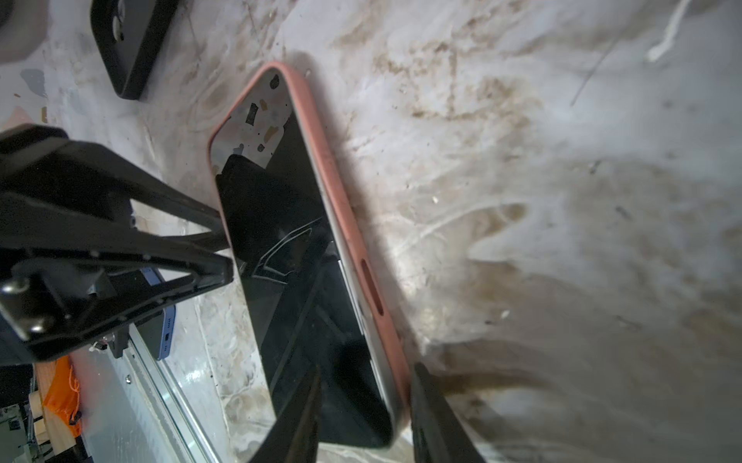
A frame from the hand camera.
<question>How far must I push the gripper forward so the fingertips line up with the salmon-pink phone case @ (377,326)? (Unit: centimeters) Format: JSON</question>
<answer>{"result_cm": 0.7}</answer>
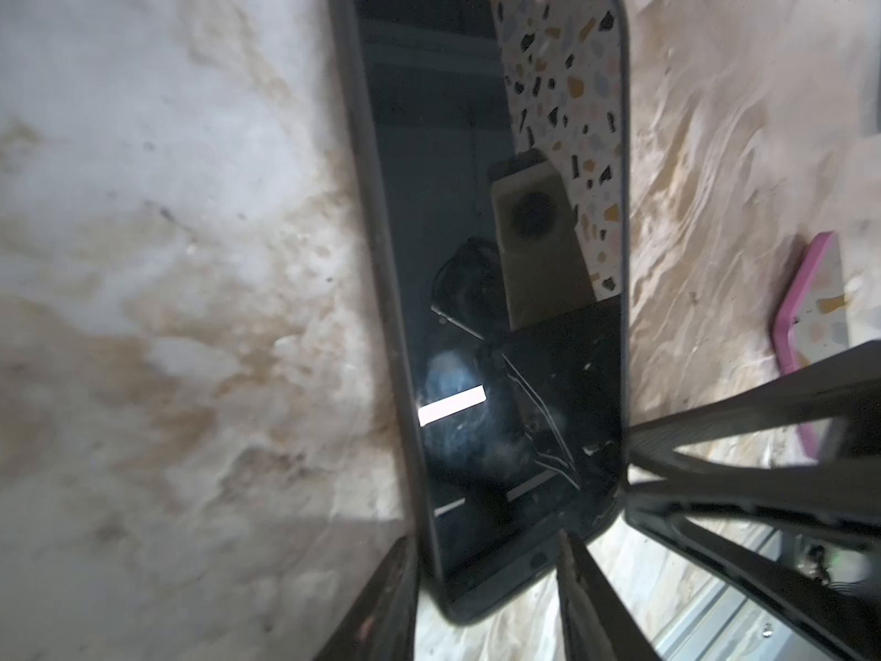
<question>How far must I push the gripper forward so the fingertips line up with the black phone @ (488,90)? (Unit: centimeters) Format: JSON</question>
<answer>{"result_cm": 4.1}</answer>
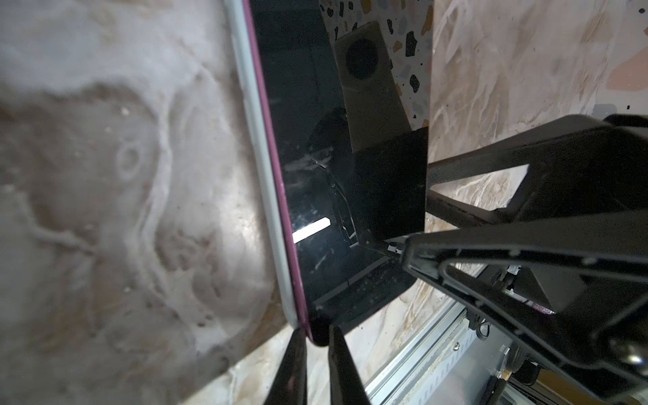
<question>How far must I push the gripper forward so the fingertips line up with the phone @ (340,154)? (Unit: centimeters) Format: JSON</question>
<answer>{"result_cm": 2.6}</answer>
